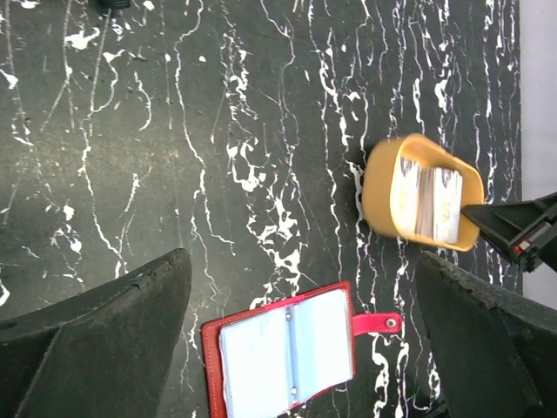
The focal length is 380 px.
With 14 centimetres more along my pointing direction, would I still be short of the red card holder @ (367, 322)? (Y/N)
N.
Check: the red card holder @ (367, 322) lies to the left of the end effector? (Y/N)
N.
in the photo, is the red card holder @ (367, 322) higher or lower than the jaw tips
Lower.
